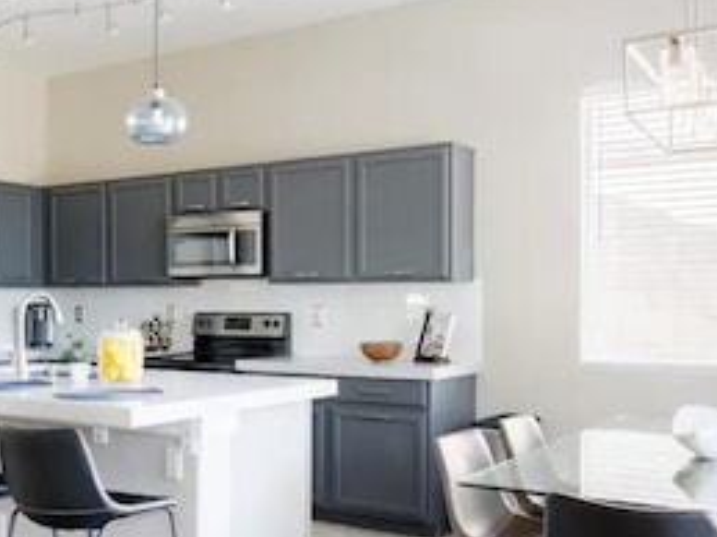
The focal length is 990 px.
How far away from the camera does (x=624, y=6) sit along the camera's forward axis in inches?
204

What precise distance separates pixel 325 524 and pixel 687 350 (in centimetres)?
207

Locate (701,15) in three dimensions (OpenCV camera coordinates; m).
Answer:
(1.62, -1.20, 4.99)

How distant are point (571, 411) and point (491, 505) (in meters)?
1.86

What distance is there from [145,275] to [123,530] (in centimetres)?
324

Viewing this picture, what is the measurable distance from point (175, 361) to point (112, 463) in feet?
8.83

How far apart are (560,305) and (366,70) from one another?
1.80 metres

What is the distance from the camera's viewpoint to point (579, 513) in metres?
2.32

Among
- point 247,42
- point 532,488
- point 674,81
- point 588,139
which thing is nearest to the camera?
point 532,488

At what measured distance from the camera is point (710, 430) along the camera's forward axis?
3.01 meters

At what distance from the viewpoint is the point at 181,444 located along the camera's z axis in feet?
10.6

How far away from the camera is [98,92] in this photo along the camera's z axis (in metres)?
6.97

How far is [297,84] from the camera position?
615cm

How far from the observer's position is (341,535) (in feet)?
16.7

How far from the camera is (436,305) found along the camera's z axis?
18.5 feet

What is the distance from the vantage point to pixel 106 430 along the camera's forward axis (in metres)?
3.43

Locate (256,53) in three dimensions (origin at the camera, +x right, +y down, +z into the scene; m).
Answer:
(-0.66, -1.36, 6.31)

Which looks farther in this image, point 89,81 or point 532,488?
point 89,81

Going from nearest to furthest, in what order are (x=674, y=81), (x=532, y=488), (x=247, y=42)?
(x=532, y=488) < (x=674, y=81) < (x=247, y=42)

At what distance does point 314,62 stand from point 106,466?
3.35 m

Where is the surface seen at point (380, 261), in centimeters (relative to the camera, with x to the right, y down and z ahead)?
(11, -3, 551)

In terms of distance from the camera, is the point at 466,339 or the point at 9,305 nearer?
the point at 466,339

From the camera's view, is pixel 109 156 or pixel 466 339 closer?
pixel 466 339
